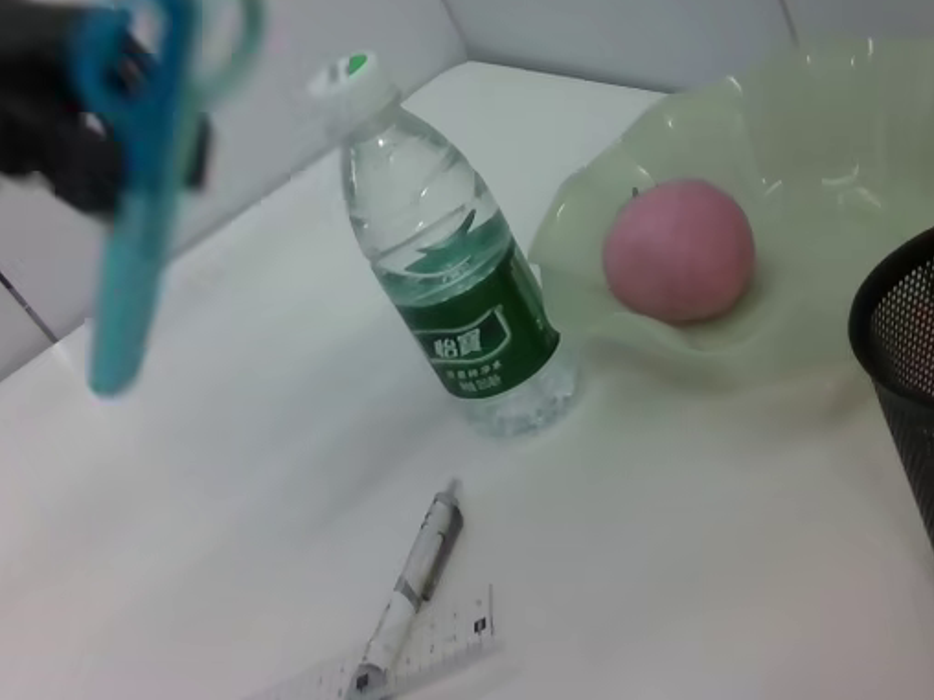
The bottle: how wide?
about 2.3 inches
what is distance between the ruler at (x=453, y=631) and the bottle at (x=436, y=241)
about 5.9 inches
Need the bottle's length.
about 7.2 inches
